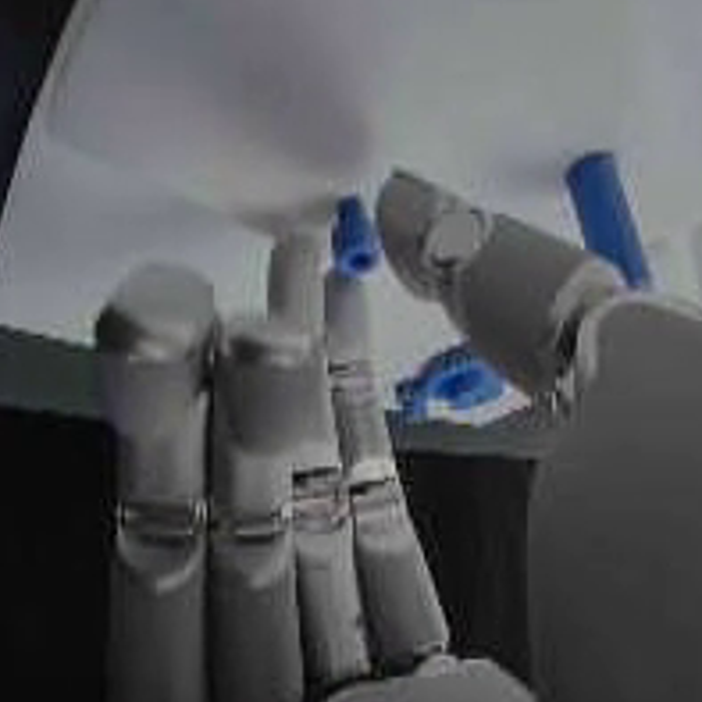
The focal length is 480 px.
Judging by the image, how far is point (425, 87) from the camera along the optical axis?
0.112 meters

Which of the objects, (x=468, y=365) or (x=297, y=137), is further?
(x=468, y=365)

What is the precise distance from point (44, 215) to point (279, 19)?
0.313 ft

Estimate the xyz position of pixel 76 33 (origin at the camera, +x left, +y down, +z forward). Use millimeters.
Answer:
(60, -53, 88)

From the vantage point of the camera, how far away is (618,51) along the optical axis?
104 millimetres

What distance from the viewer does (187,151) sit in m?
0.116

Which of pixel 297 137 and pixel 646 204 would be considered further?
pixel 646 204

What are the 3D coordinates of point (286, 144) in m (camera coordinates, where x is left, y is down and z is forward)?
(0.017, -0.042, 0.120)

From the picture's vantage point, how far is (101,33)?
0.085 m

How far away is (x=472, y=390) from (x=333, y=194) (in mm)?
174

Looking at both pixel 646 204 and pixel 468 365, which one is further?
pixel 468 365

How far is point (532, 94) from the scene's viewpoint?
0.116 m

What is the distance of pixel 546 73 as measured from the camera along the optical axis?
11.1 centimetres

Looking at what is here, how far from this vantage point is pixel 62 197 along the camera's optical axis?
132 millimetres

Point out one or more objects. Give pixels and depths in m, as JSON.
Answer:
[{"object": "small blue peg", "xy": [354, 233], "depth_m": 0.132}]

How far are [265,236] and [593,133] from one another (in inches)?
4.21

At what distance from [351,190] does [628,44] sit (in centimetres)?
8.4

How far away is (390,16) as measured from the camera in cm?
9.5
